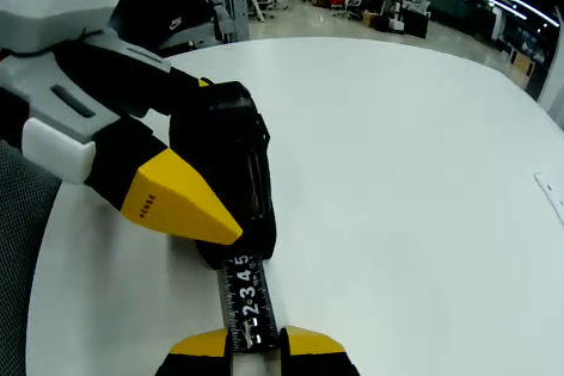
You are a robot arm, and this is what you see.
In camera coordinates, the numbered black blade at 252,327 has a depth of 11 centimeters.
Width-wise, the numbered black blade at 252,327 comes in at 2 centimeters.
